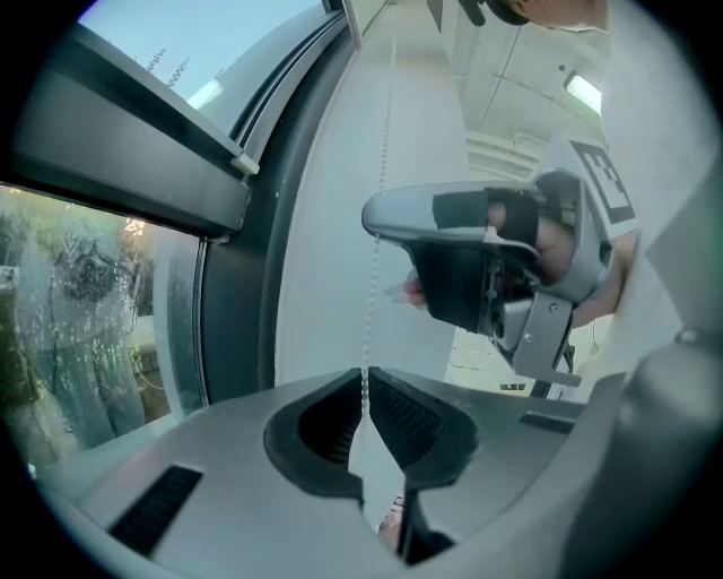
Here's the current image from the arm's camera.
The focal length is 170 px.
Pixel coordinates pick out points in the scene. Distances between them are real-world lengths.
The straight-line distance between pixel <495, 408> and pixel <290, 162> is 289 millimeters.
The straight-line distance between pixel <435, 196> and pixel <287, 271> is 196 millimeters.
The straight-line distance between pixel <270, 264> and pixel <207, 267> is 117 millimeters.
When pixel <270, 264> and pixel <435, 196> are compared by distance to the camera, the closer is pixel <435, 196>.
The picture puts pixel <290, 162> at a depth of 184 millimeters.
Measured from the camera, pixel <269, 253> is 186 millimeters away.
From the lens, pixel <495, 408> is about 46 millimeters away.
